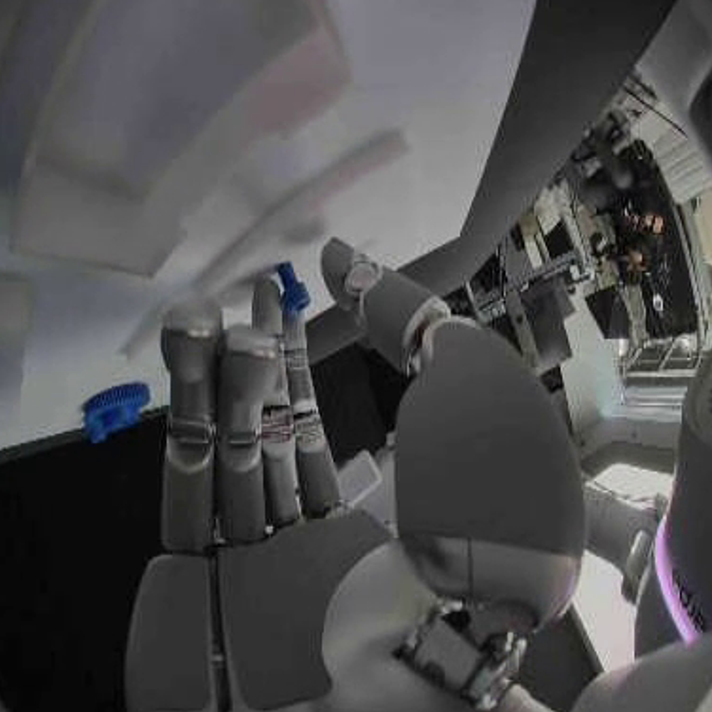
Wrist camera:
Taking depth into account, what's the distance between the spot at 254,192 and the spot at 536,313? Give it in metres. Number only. 1.405
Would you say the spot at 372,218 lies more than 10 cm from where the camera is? yep
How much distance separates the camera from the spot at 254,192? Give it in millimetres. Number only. 77
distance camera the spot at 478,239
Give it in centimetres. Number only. 27.1
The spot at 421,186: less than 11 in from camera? yep
